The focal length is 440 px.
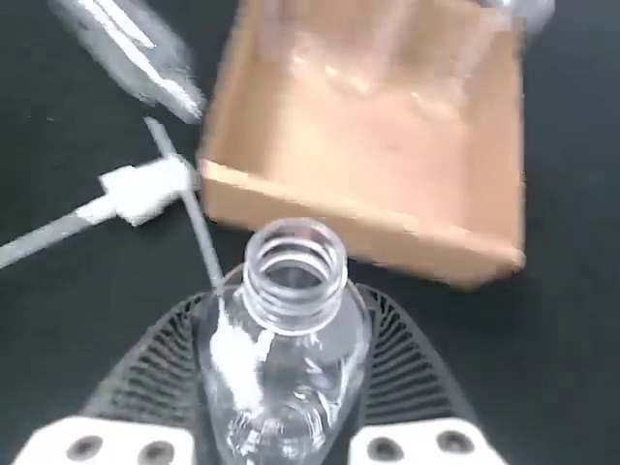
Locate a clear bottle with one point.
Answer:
(288, 339)

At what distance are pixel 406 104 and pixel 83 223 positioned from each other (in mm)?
193

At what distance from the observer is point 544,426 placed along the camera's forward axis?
22.8 centimetres

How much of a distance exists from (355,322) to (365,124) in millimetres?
179

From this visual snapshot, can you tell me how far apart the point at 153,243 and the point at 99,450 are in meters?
0.156

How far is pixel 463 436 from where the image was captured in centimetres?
7.6

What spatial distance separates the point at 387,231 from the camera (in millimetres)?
199

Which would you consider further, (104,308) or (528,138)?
(528,138)

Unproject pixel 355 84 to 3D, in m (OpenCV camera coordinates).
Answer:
(0.030, -0.085, 0.264)

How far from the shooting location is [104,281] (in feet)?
0.699

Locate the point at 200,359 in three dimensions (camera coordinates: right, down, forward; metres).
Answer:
(-0.024, 0.031, 0.102)

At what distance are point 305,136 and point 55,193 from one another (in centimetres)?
13.3

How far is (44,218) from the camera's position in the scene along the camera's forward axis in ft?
0.710

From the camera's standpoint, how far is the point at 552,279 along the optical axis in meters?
0.254

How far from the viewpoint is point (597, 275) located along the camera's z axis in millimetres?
258

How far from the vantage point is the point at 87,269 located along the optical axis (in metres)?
0.213

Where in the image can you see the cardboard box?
(368,203)
